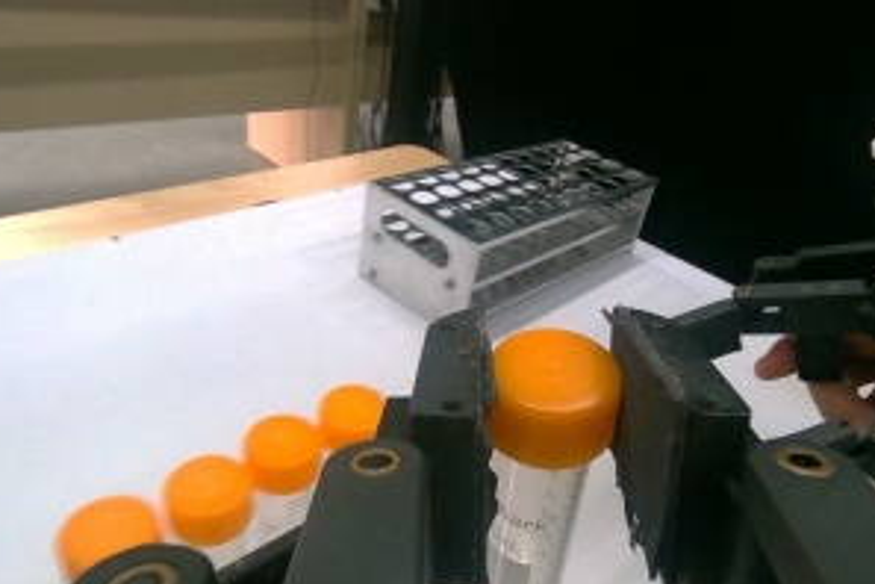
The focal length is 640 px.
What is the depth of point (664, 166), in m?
1.193
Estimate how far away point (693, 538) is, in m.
0.082
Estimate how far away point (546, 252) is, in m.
0.469
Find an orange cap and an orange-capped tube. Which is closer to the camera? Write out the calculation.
Orange cap: pixel (558, 376), depth ≈ 9.8 cm
Orange-capped tube: pixel (207, 491), depth ≈ 15.5 cm
Compare the depths: 9.8 < 15.5
Answer: orange cap
